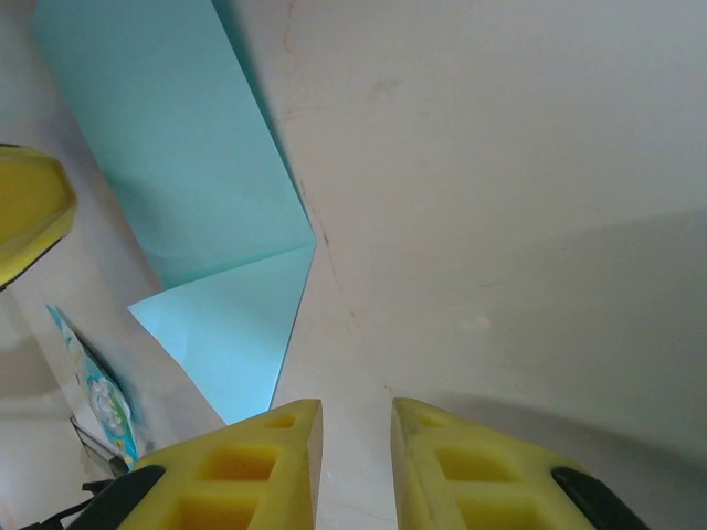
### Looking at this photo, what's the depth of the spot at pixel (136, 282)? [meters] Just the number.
0.242

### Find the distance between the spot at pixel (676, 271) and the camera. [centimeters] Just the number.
6.9

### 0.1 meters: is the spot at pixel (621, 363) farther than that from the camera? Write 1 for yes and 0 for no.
0

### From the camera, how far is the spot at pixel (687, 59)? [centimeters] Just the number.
5.9

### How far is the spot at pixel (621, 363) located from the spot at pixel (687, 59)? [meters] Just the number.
0.052

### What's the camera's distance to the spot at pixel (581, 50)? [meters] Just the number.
0.067

